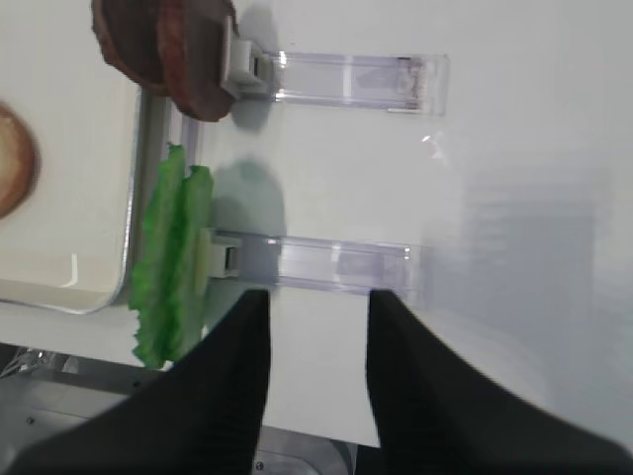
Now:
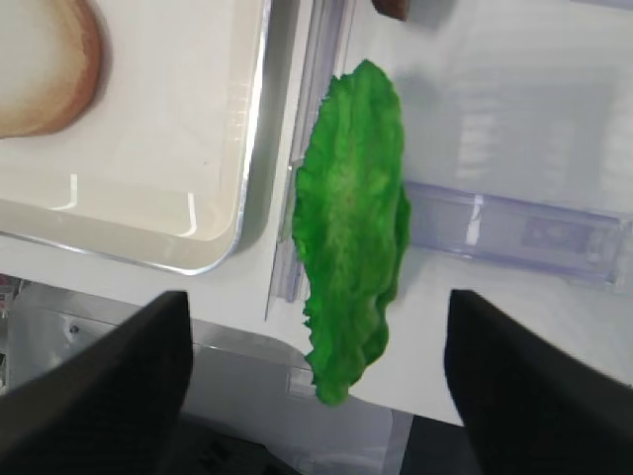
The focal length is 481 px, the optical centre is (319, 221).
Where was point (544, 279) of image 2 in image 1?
[357, 300]
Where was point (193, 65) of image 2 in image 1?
[97, 164]
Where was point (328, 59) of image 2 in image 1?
[190, 153]
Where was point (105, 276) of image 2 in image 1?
[30, 330]
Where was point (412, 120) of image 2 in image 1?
[250, 190]
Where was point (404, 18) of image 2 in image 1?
[209, 119]
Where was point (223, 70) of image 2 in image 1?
[117, 166]
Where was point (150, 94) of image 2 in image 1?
[67, 186]
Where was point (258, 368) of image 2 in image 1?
hidden
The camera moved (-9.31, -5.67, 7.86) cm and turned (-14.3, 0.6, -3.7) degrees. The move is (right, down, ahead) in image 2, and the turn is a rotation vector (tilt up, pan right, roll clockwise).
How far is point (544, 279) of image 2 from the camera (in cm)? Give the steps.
Same point in image 1: (357, 300)
Lens distortion: small
With the camera's turn undone = (357, 300) rotated by (14.3, -0.6, 3.7) degrees = (350, 181)
Parallax in x = 350 - 544 = -194 px
Pixels from centre = 350 - 319 = 31 px
Depth = (focal length × move right - pixels from centre × move ahead) / parallax = (481 × (-9.31) - 31 × 7.86) / (-194) = (-4478.11 - 243.66) / (-194) = -4721.77 / (-194) = 24.3 cm
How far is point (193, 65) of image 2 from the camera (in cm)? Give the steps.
Same point in image 1: (97, 164)
Lens distortion: small
With the camera's turn undone = (97, 164) rotated by (14.3, -0.6, 3.7) degrees = (84, 19)
Parallax in x = 84 - 193 = -109 px
Pixels from centre = 84 - 319 = -235 px
Depth = (focal length × move right - pixels from centre × move ahead) / parallax = (481 × (-9.31) - (-235) × 7.86) / (-109) = (-4478.11 - (-1847.1)) / (-109) = -2631.01 / (-109) = 24.1 cm
